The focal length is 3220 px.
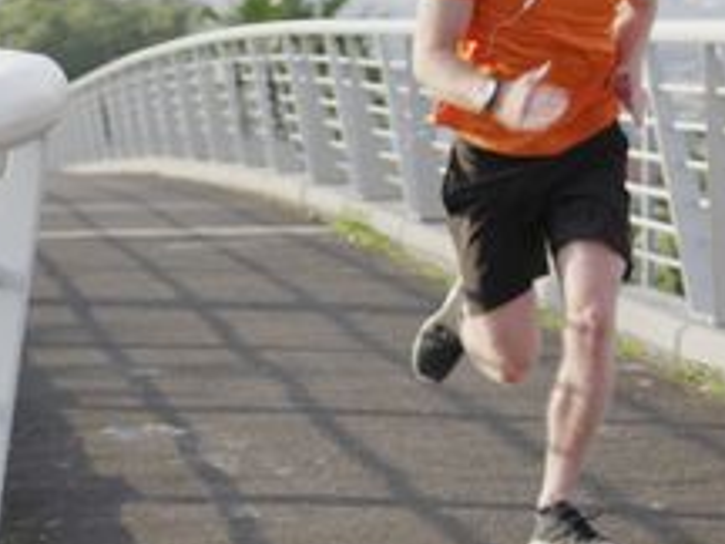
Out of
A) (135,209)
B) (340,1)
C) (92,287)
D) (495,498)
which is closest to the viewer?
(495,498)

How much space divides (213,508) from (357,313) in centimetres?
541

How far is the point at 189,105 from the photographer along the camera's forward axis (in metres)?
35.5

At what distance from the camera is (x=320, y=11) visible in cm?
6647

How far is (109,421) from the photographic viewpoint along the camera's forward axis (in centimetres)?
1049

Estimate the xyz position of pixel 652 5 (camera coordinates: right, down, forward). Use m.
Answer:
(0.69, -0.64, 7.66)

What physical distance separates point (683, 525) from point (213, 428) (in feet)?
7.65

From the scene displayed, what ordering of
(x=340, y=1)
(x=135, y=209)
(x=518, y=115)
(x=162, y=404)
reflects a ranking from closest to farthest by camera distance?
(x=518, y=115) < (x=162, y=404) < (x=135, y=209) < (x=340, y=1)

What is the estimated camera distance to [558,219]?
7.73 meters

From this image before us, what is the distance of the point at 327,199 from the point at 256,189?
462 cm

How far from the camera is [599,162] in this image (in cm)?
772

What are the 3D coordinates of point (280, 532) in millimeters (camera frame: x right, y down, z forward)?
(-209, 664, 8277)

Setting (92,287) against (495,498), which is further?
(92,287)

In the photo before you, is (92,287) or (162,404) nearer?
(162,404)

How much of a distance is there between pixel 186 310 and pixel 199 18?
2549 inches

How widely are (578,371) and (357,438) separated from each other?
2.31m

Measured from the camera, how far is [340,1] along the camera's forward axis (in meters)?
65.9

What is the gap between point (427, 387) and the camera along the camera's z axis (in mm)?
11181

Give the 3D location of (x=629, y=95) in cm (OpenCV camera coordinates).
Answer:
(64, -42, 771)

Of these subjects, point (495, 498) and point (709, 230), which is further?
point (709, 230)

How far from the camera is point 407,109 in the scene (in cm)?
1810

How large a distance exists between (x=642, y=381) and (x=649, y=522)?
3.04 m

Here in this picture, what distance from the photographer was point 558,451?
781 cm
